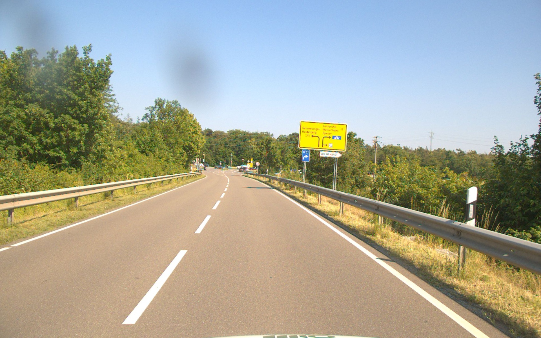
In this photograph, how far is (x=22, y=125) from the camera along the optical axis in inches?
864

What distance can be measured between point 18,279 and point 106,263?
1331 mm

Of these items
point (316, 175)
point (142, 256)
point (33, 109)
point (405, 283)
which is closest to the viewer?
point (405, 283)

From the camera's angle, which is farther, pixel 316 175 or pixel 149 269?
pixel 316 175

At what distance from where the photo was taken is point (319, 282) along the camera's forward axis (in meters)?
6.06

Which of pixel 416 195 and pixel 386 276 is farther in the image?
pixel 416 195

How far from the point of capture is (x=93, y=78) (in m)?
22.6

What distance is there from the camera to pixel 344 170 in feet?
119

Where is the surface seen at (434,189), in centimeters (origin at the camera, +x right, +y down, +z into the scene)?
(622, 88, 1778)

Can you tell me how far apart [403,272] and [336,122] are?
953 inches

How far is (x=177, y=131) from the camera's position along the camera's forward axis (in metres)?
57.4

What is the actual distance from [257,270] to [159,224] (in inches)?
227

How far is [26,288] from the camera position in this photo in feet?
18.6

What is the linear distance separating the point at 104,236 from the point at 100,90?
15.3 metres

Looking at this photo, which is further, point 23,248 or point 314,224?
point 314,224

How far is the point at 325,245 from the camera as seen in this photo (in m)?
8.83

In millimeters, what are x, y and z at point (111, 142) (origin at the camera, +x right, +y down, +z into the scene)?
(-10226, -1382, 28393)

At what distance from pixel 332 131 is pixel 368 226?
19.4m

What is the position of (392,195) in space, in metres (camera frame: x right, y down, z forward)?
(5.87, 1.38, 22.76)

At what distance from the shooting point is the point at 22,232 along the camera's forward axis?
9.62 metres

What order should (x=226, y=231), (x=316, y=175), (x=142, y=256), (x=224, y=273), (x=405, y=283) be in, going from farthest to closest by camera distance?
(x=316, y=175)
(x=226, y=231)
(x=142, y=256)
(x=224, y=273)
(x=405, y=283)

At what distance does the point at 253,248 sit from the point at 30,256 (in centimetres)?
378

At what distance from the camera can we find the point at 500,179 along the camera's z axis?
1332cm
